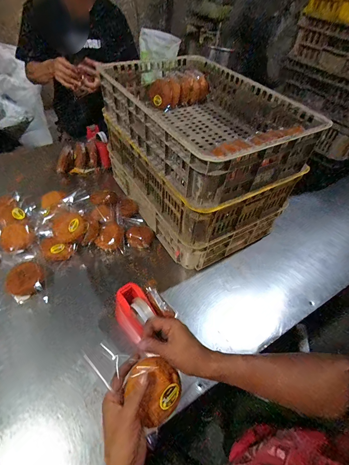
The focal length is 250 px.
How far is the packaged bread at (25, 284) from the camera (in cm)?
69.9
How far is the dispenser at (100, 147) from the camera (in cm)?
106.6
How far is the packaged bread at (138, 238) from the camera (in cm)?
83.9
